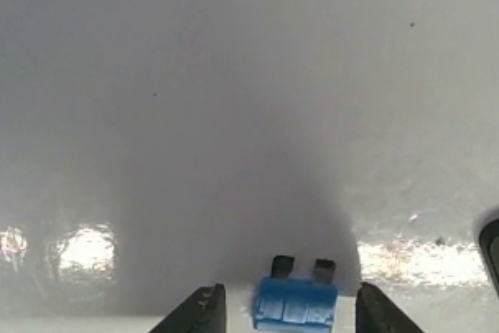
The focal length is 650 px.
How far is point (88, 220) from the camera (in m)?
0.140
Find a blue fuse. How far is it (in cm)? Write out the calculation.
Position in the image: (292, 305)
Endpoints: (257, 291), (336, 298)
Apparent size = √((336 - 257)² + (298 - 291)²) = 79 px
Actual size ≈ 1.8 cm
Distance from the camera = focal length × actual size / apparent size = 650 × 1.8 / 79 = 14.8 cm
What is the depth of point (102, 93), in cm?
12.9
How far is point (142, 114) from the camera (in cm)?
13.2
